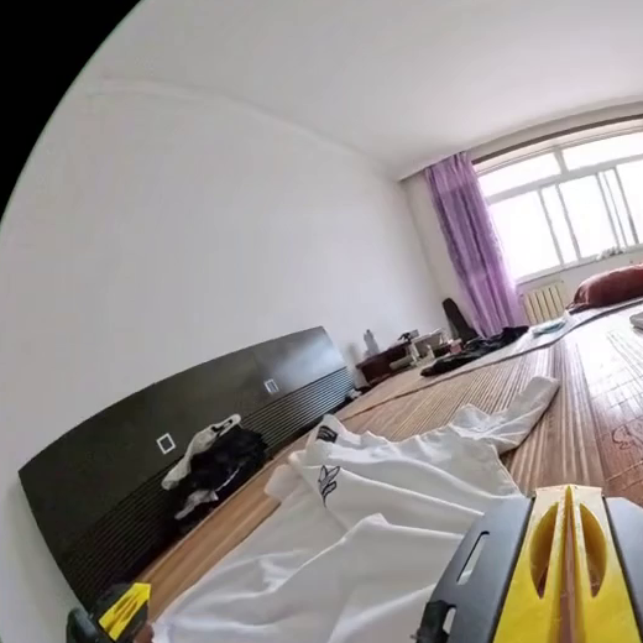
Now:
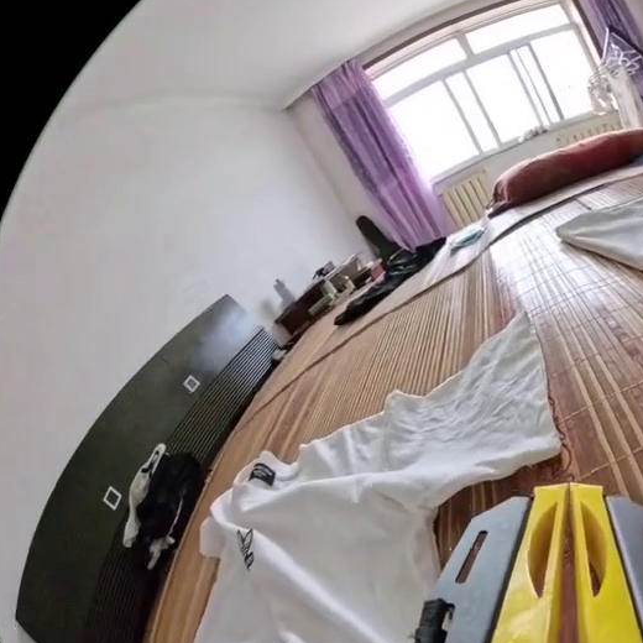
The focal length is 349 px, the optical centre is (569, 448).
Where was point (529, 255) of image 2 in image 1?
[606, 334]
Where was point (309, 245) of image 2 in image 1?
[400, 311]
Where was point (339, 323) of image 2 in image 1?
[424, 374]
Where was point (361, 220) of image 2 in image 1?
[448, 302]
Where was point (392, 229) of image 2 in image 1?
[474, 317]
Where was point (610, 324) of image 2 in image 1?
out of view
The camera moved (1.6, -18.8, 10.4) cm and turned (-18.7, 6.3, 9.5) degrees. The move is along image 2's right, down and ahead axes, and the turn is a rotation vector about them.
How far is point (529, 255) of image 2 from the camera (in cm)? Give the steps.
Match in image 1: (606, 334)
Lens distortion: too large to triangulate
Depth by eye ~ 67.2 cm
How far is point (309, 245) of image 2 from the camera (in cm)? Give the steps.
Match in image 1: (400, 311)
Lens distortion: too large to triangulate
Depth by eye ~ 256.6 cm
